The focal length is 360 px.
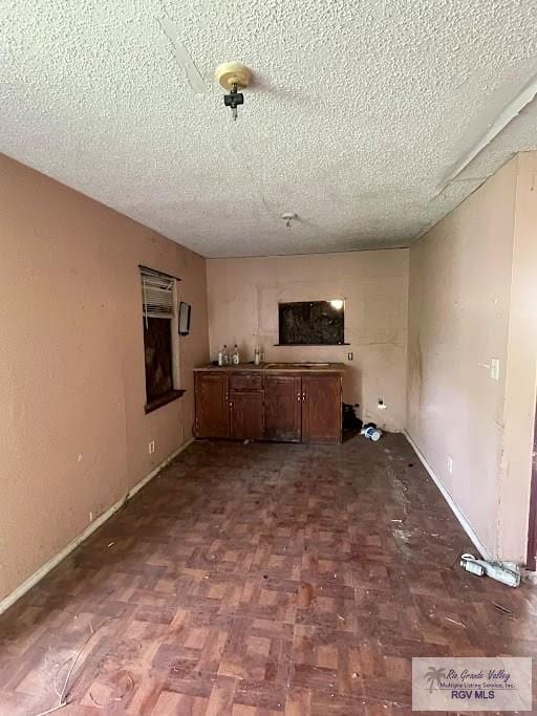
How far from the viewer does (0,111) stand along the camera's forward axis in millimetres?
1493

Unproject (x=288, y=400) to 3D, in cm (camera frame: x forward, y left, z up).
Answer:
(430, -24, -51)

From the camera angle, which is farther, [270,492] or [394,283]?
[394,283]

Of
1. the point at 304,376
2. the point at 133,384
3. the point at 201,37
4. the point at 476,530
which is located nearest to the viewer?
the point at 201,37

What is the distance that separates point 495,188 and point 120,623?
3.13 metres

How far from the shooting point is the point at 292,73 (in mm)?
1287

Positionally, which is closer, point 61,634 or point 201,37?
point 201,37

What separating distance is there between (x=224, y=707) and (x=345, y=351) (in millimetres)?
3839

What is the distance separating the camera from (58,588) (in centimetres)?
203

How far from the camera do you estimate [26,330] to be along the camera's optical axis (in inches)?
80.4

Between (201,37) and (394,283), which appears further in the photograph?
(394,283)

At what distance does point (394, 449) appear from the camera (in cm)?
410

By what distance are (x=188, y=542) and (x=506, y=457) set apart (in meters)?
2.04

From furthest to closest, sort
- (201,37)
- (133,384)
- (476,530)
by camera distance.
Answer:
(133,384) > (476,530) > (201,37)

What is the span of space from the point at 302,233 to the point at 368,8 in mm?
2637

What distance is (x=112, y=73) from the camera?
1271 millimetres

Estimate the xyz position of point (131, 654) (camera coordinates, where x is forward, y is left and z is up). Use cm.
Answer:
(161, 61, -132)

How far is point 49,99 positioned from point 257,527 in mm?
2638

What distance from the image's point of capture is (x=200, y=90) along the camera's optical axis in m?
1.38

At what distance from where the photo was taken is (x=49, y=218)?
2.20m

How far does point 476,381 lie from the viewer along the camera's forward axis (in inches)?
94.3

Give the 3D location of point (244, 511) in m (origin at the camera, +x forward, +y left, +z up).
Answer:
(2.83, 0.18, -1.20)

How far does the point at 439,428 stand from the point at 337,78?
2.77m
